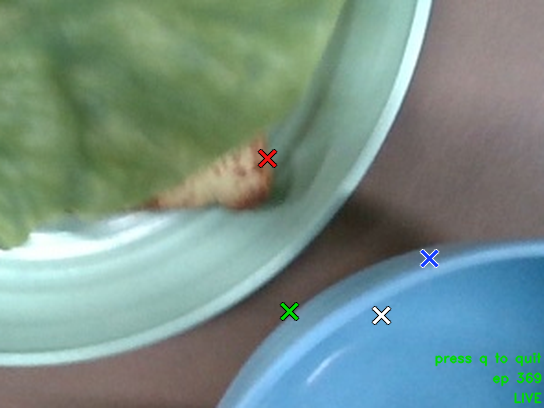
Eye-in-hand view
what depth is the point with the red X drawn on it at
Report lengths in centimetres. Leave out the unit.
17.4

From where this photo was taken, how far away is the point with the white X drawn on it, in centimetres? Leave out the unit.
16.9

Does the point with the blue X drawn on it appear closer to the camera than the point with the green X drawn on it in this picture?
yep

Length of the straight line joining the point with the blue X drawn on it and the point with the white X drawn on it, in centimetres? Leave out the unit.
3.5

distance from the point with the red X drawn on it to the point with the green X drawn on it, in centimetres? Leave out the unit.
5.2

